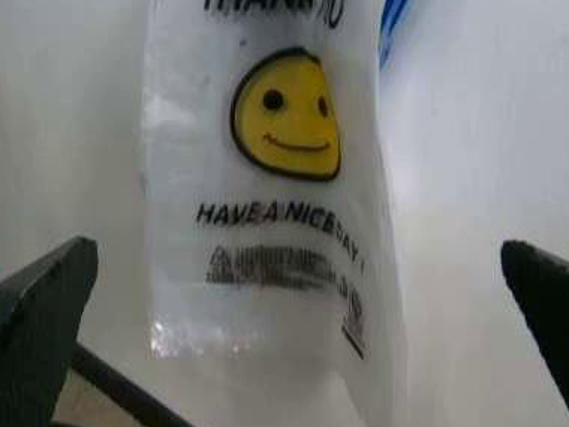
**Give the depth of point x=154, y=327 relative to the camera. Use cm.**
49.5 centimeters from the camera.

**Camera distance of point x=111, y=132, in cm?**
It's roughly 62.4 centimeters from the lens.

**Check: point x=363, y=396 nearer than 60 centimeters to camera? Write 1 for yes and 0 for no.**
1

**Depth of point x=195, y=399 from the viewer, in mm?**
About 664 millimeters.

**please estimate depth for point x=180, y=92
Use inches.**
It's roughly 17.2 inches from the lens.

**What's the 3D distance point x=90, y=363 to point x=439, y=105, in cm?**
About 67.2 centimeters apart.

